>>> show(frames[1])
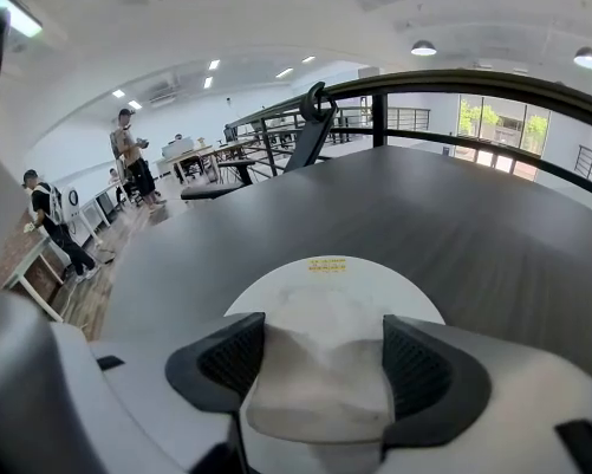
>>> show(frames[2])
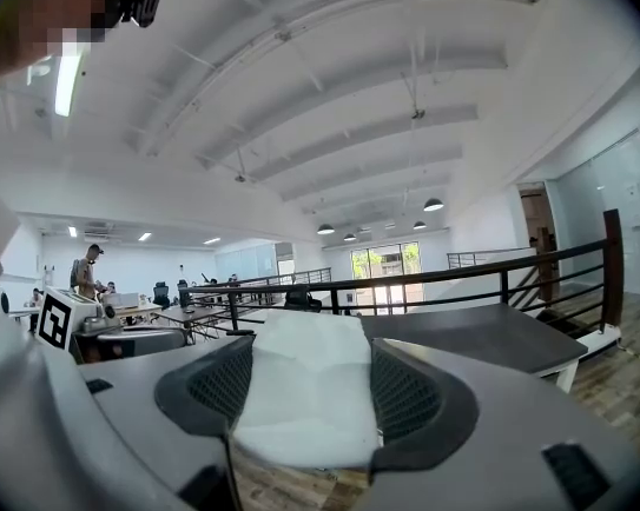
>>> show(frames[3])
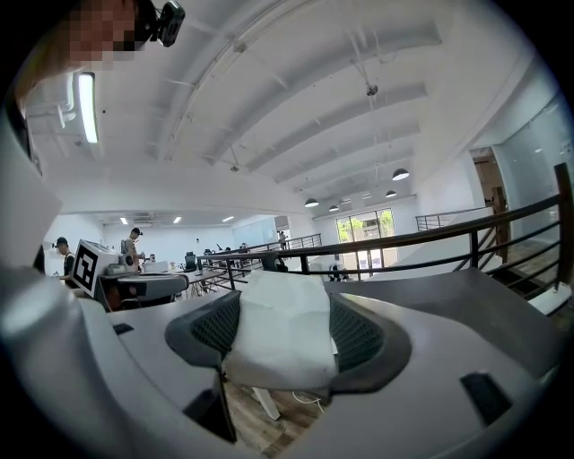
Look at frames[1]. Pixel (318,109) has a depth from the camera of 69.1 cm.
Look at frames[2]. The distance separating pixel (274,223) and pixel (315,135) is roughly 305.8 cm.
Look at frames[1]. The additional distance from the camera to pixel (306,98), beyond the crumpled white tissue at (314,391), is 60.2 cm.
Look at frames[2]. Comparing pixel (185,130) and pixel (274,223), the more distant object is pixel (274,223).
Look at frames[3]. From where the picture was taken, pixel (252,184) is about 501.4 cm away.
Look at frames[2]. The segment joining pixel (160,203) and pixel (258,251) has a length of 394.4 cm.
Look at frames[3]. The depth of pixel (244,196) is 468.4 cm.
